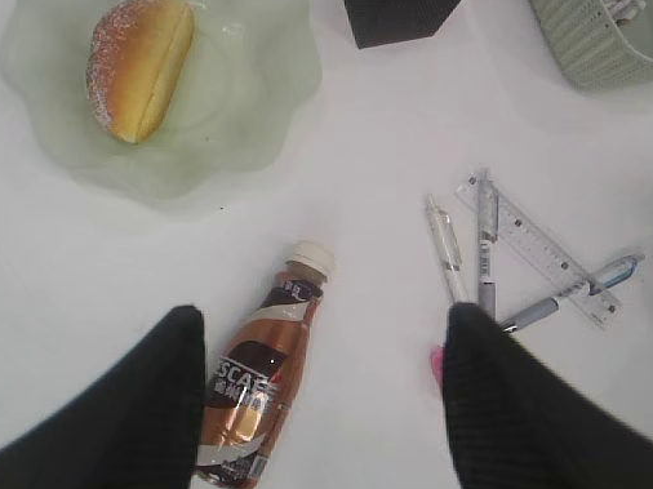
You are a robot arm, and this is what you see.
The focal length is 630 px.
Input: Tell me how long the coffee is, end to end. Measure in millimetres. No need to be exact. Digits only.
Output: 163
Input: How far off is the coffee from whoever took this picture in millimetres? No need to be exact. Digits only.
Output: 406
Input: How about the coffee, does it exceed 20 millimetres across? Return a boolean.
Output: true
